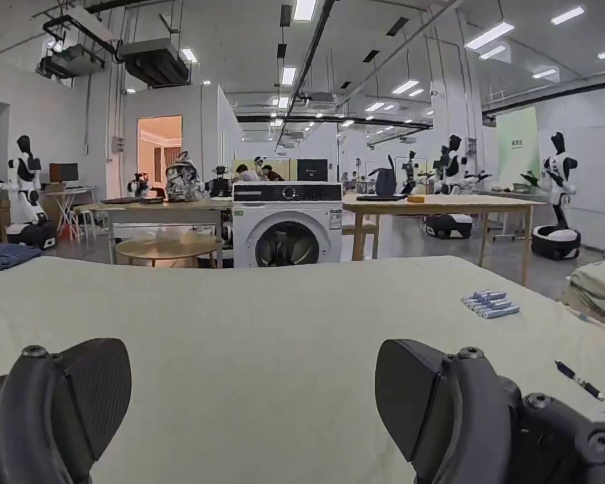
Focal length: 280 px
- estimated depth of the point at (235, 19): 570.2 cm.
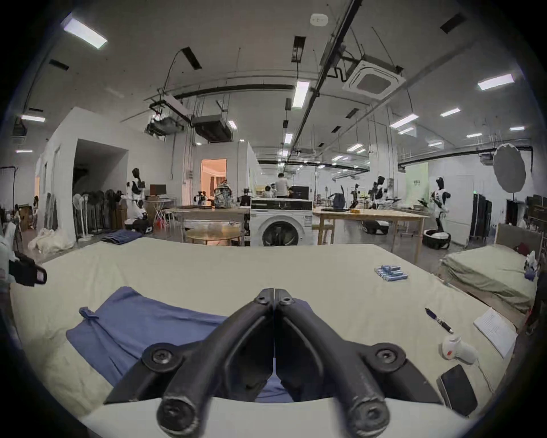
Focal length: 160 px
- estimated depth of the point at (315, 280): 59.2 cm.
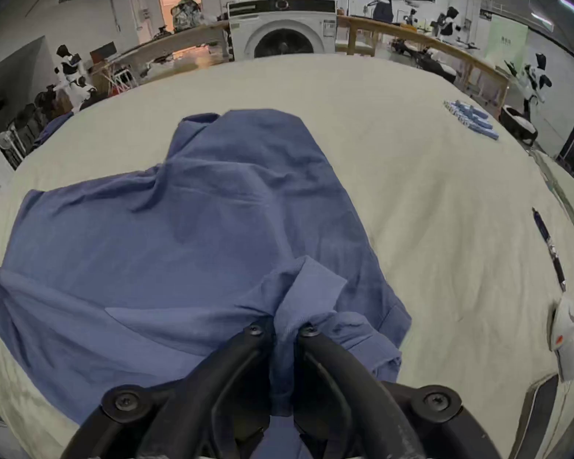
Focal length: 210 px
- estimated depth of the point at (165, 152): 25.4 cm.
